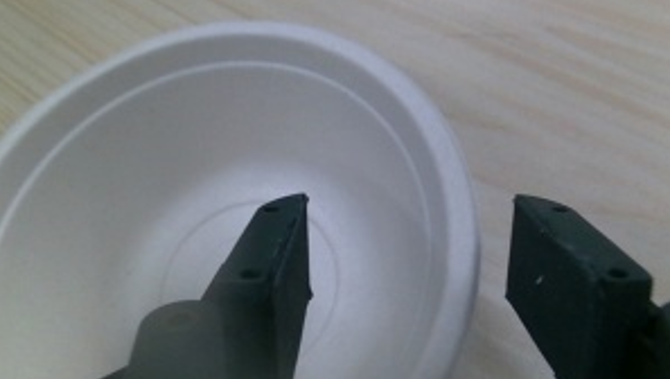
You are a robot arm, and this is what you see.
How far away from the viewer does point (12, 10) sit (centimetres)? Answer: 26.1 centimetres.
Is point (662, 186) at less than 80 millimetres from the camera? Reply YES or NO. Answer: NO.
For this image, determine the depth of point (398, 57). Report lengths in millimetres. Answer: 200 millimetres.
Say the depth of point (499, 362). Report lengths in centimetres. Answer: 14.2 centimetres.
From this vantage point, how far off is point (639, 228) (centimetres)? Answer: 15.1 centimetres.
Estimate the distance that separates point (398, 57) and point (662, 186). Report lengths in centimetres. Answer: 10.8 centimetres.
